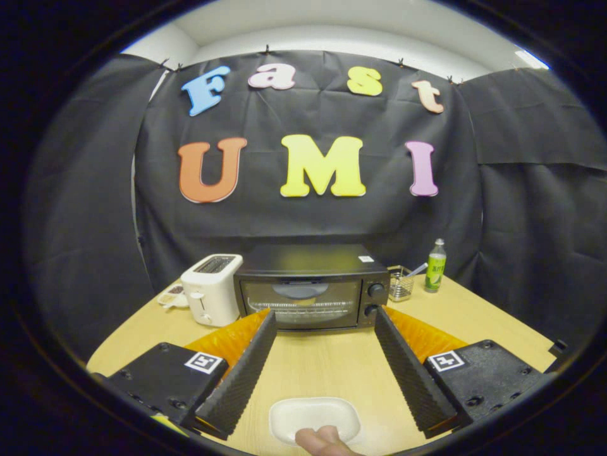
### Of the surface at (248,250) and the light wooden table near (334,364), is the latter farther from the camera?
No

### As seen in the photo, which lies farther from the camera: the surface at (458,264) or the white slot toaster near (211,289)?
The farther one is the surface at (458,264).

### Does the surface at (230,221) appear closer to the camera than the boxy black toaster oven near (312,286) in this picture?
No

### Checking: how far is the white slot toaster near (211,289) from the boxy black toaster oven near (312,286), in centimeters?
Looks like 21.9 centimeters.

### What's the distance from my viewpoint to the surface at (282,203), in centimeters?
81.9 centimeters, roughly.

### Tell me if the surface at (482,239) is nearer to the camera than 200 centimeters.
Yes

